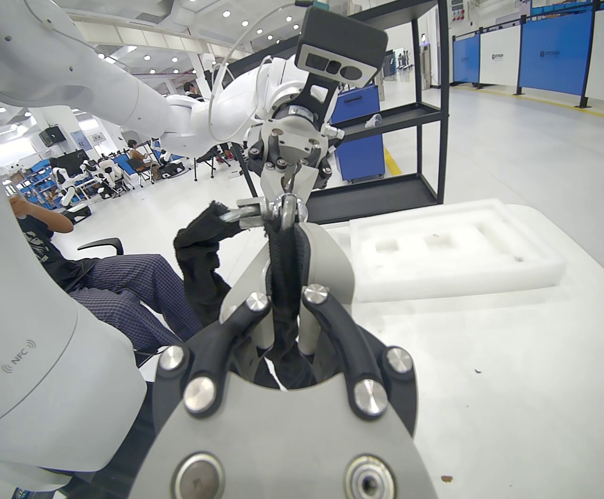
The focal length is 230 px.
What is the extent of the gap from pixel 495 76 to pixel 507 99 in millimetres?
684

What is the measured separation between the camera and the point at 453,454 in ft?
0.663

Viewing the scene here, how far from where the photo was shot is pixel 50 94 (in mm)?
265

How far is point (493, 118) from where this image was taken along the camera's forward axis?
2426 mm

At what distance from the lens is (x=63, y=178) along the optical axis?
4081 mm

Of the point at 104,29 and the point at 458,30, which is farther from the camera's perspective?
the point at 104,29

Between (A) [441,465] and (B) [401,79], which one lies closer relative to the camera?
(A) [441,465]

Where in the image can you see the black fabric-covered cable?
[283,282]

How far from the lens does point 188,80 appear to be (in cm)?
528.4

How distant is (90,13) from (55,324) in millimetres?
5975

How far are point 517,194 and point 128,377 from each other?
6.555ft

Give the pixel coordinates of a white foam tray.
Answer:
(453, 254)

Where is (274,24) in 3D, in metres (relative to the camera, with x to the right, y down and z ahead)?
(-0.280, -4.917, 4.930)

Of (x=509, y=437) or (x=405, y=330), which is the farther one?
(x=405, y=330)

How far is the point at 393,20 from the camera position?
674 millimetres

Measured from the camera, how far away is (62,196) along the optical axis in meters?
4.118

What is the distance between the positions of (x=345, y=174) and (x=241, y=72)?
1288 mm

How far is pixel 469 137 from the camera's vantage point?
2185 mm

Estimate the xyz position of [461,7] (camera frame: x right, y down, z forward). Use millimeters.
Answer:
(2370, -3118, 2627)
